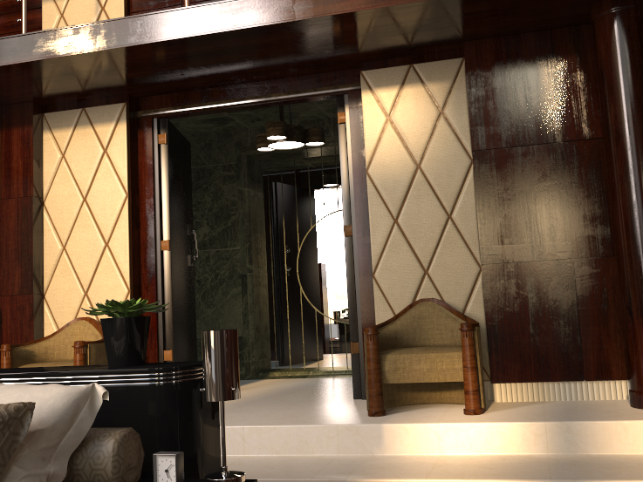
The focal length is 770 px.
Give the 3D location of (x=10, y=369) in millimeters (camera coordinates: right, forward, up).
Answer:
(-978, 2457, -406)

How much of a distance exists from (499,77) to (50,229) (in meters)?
2.88

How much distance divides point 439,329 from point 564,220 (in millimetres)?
851

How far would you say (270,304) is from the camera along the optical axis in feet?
21.2

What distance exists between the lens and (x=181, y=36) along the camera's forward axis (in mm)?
3901

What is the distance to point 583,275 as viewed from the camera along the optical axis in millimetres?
3924

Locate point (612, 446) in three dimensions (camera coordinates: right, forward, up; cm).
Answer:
(120, 324, -85)

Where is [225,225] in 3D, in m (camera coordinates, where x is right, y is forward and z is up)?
(-0.78, 6.28, 0.13)

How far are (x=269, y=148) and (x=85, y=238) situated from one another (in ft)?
4.88

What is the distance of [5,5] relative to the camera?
5158mm

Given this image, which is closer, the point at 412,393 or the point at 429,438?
the point at 429,438

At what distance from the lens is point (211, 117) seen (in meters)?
5.89

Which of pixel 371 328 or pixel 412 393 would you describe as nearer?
pixel 371 328

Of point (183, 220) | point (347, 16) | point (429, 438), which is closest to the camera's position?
point (429, 438)

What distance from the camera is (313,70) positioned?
179 inches

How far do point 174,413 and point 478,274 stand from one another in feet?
7.75

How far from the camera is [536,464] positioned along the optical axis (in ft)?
10.3

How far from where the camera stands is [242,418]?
3912 mm

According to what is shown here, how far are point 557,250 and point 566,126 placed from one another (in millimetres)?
645

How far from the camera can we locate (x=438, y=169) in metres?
4.25

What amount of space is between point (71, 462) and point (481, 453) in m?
1.94

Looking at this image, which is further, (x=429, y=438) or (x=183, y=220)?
(x=183, y=220)

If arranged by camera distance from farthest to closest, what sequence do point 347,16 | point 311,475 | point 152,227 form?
point 152,227 → point 347,16 → point 311,475
